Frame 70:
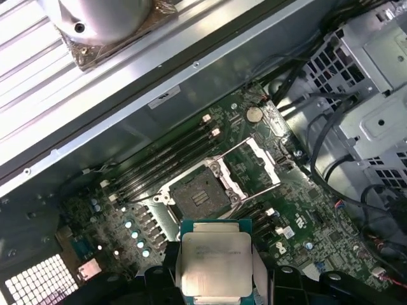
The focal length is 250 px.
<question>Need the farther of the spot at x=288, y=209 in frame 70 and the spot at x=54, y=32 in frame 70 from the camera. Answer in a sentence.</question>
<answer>When the spot at x=288, y=209 in frame 70 and the spot at x=54, y=32 in frame 70 are compared by camera distance, the farther is the spot at x=54, y=32 in frame 70.</answer>
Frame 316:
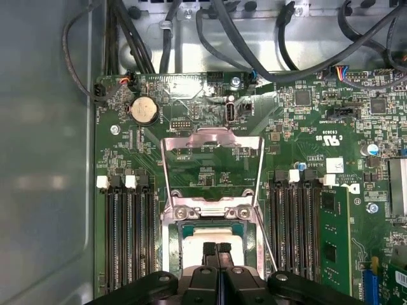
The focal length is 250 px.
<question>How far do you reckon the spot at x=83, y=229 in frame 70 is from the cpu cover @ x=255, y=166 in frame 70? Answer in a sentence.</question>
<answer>A string stretched from the spot at x=83, y=229 in frame 70 to the cpu cover @ x=255, y=166 in frame 70 would measure 0.230m.</answer>
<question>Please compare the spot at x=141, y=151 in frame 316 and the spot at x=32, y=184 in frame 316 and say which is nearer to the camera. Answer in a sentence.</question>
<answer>Of the two, the spot at x=141, y=151 in frame 316 and the spot at x=32, y=184 in frame 316, the one nearest the camera is the spot at x=32, y=184 in frame 316.</answer>
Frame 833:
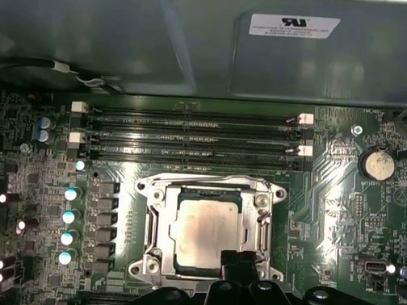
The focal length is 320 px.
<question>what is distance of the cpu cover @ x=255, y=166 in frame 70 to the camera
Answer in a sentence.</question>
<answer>The camera is separated from the cpu cover @ x=255, y=166 in frame 70 by 0.317m.</answer>
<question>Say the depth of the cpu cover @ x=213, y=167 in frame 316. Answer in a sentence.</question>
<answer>Looking through the camera, the cpu cover @ x=213, y=167 in frame 316 is about 0.193m away.</answer>
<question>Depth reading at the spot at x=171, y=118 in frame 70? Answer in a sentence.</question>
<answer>Measured from the camera, the spot at x=171, y=118 in frame 70 is 0.284m away.</answer>
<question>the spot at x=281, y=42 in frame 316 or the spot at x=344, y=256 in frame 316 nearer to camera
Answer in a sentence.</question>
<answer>When the spot at x=281, y=42 in frame 316 and the spot at x=344, y=256 in frame 316 are compared by distance to the camera, the closer is the spot at x=344, y=256 in frame 316.</answer>
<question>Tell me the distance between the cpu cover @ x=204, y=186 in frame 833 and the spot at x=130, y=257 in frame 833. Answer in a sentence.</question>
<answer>The actual distance between the cpu cover @ x=204, y=186 in frame 833 and the spot at x=130, y=257 in frame 833 is close to 0.069m.</answer>
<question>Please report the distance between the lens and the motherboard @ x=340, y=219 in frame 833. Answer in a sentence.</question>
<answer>The motherboard @ x=340, y=219 in frame 833 appears at a camera distance of 0.214m.</answer>
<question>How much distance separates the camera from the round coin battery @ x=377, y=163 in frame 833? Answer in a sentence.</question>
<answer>The estimated depth of the round coin battery @ x=377, y=163 in frame 833 from the camera is 0.210m.</answer>
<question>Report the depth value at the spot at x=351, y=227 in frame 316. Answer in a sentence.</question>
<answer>From where the picture was taken, the spot at x=351, y=227 in frame 316 is about 0.188m away.</answer>
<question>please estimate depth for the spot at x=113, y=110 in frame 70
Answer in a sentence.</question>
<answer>From where the picture was taken, the spot at x=113, y=110 in frame 70 is about 0.173m away.</answer>
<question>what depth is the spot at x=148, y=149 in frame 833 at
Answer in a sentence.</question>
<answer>The z-distance from the camera to the spot at x=148, y=149 in frame 833 is 0.221m.</answer>
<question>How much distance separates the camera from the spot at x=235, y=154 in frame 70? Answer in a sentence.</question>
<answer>From the lens, the spot at x=235, y=154 in frame 70 is about 0.319m away.</answer>
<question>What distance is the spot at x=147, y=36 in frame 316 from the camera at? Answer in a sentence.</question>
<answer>Relative to the camera, the spot at x=147, y=36 in frame 316 sits at a depth of 0.220m.</answer>
